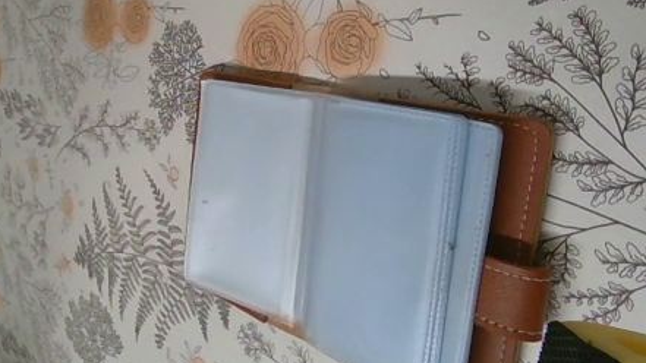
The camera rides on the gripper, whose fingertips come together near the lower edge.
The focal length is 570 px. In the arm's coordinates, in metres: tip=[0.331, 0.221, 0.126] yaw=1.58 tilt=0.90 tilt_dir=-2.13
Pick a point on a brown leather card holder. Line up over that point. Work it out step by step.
Brown leather card holder: pixel (514, 278)
Going straight down, the gripper lands at: (521, 253)
Error right in the image: about 0.001 m
Error up in the image: about -0.006 m
Image right, in the arm's axes = (cos(yaw), sin(yaw)) = (cos(1.58), sin(1.58)) = (-0.009, 1.000)
Image up, in the arm's axes = (-sin(yaw), cos(yaw)) = (-1.000, -0.009)
Move = error right * image right + error up * image up = 0.001 * (-0.009, 1.000) + (-0.006) * (-1.000, -0.009) = (0.006, 0.001) m
New position = tip + move = (0.331, 0.221) + (0.006, 0.001) = (0.337, 0.222) m
Length of the move = sqrt(0.006^2 + 0.001^2) = 0.006 m
Lined up already (within 0.02 m)? 0.006 < 0.02, so yes
